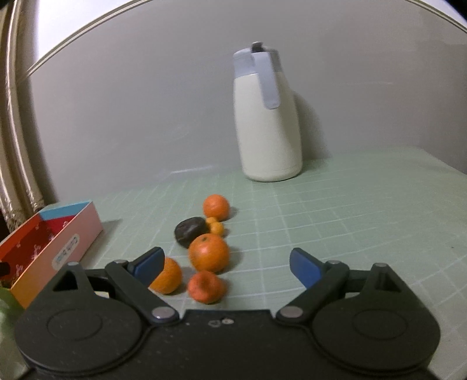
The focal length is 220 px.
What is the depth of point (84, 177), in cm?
61.5
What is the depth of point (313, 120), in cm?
49.3
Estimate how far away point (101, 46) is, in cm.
44.5
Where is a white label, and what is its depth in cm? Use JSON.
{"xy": [65, 252], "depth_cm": 24.0}
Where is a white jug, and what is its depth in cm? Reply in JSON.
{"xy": [266, 119], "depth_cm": 37.5}
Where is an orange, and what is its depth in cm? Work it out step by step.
Location: (208, 252)
Opposite edges: (188, 250), (229, 254)
Size in pixels = sqrt((229 - 188)^2 + (254 - 250)^2) = 41 px
True size: about 4.2 cm
Depth = focal length * true size / size in pixels = 220 * 4.2 / 41 = 22.5 cm
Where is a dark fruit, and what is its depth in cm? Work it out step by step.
Location: (190, 229)
Opposite edges: (176, 240), (204, 219)
Size in pixels = sqrt((204 - 176)^2 + (240 - 219)^2) = 35 px
True size: about 4.5 cm
Depth = focal length * true size / size in pixels = 220 * 4.5 / 35 = 28.3 cm
